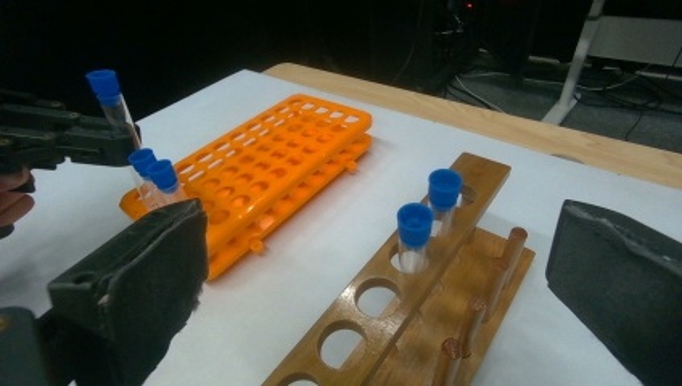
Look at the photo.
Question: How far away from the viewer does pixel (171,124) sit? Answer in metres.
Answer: 0.528 metres.

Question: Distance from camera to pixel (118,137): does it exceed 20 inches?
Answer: No.

